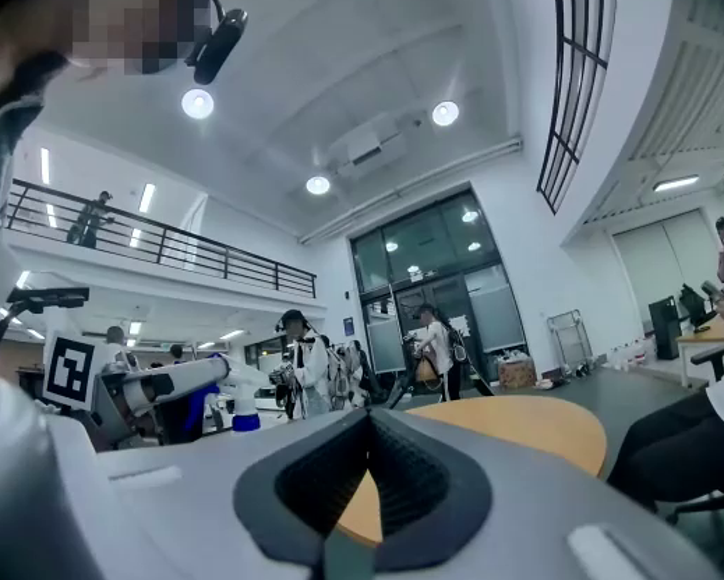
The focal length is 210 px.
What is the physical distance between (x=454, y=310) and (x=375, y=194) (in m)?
2.96

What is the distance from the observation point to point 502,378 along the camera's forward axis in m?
2.77

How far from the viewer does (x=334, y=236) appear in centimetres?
518.5

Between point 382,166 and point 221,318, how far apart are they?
4.50 meters

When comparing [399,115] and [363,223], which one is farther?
[363,223]

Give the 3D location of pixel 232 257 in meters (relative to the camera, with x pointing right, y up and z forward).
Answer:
(-2.266, 0.598, 3.401)

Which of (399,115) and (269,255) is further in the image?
(269,255)

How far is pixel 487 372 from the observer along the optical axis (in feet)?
10.46

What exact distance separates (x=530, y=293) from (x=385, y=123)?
12.487ft

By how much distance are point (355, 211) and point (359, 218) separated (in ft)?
0.93

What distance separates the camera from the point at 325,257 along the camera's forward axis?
515.1 cm

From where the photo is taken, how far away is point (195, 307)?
286.9 centimetres

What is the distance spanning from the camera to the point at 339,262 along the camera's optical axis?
16.153 ft

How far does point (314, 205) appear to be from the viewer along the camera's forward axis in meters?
4.82

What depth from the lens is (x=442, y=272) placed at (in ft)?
13.17

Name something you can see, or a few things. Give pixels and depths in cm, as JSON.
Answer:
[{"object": "table", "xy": [543, 432], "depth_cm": 40.1}]

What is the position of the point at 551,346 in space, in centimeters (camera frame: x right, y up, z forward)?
(298.6, -84.3, 251.5)
